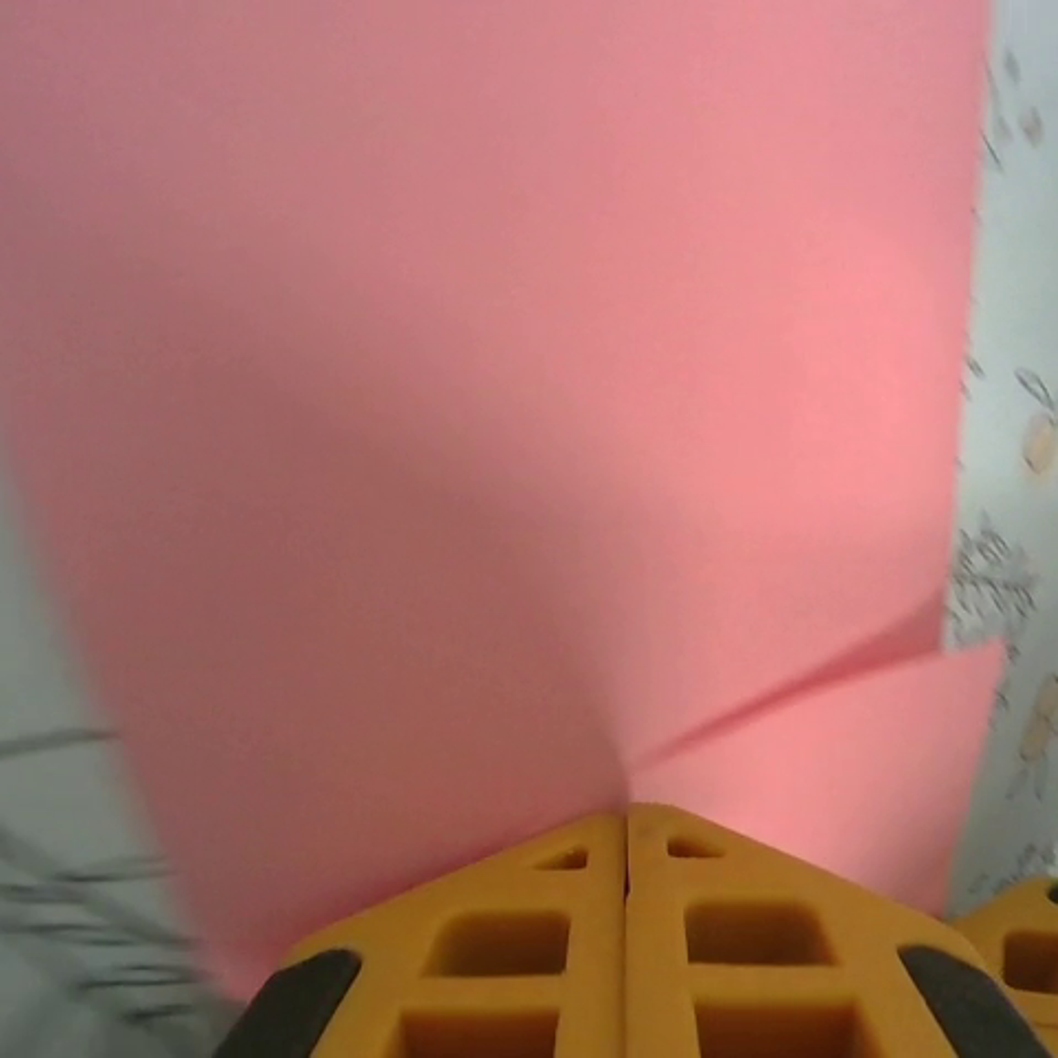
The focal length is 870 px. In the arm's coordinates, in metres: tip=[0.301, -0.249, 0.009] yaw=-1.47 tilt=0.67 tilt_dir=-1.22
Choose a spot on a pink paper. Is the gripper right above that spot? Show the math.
Pink paper: at (468, 373)
Going straight down, the gripper lands at: (615, 844)
Gap right in the picture: about -0.015 m
Gap up in the picture: about 0.052 m
Picture right, in the arm's axes = (cos(yaw), sin(yaw)) = (cos(-1.47), sin(-1.47)) = (0.101, -0.995)
Picture up, in the arm's axes = (-sin(yaw), cos(yaw)) = (0.995, 0.101)
Move = gap right * picture right + gap up * picture up = -0.015 * (0.101, -0.995) + 0.052 * (0.995, 0.101) = (0.050, 0.020) m
Target = tip + move = (0.301, -0.249) + (0.050, 0.020) = (0.351, -0.229) m
Length of the move = sqrt(0.050^2 + 0.020^2) = 0.054 m
Lined up (within 0.02 m)? 0.054 >= 0.02, so no
